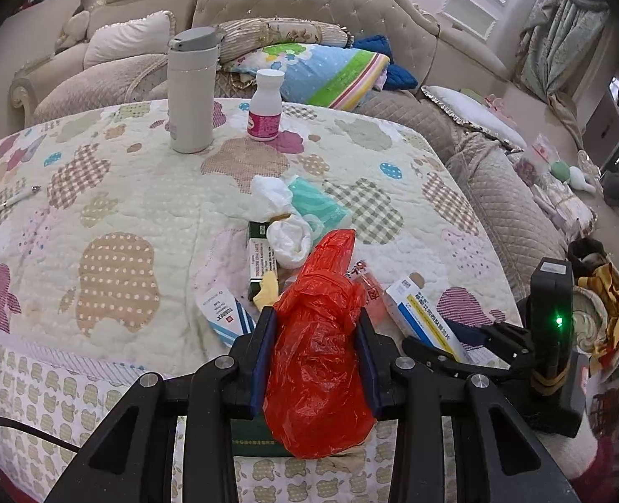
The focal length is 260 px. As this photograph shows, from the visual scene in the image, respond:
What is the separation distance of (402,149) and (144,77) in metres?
1.181

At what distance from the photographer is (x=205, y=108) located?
27.8cm

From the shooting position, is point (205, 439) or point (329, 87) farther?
point (329, 87)

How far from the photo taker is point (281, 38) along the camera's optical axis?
744 millimetres

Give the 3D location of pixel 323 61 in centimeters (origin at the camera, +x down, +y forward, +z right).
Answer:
(-72.4, 78.3, 5.0)

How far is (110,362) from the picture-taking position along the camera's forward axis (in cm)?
15.3

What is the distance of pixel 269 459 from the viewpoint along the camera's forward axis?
14.5 cm

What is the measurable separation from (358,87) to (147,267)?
3.217 ft

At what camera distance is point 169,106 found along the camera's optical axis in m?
0.258

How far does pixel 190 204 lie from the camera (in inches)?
10.42

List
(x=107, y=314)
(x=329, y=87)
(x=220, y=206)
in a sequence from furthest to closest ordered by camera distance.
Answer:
1. (x=329, y=87)
2. (x=220, y=206)
3. (x=107, y=314)

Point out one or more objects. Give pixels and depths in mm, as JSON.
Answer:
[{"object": "red bag", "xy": [317, 344], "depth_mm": 101}]

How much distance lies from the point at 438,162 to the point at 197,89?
46.3 centimetres

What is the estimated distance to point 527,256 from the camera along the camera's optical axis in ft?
2.195

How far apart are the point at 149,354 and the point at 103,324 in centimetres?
5.7

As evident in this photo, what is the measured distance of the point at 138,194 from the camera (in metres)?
0.256

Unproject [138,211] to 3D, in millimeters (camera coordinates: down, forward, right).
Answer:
(-46, 243, -194)
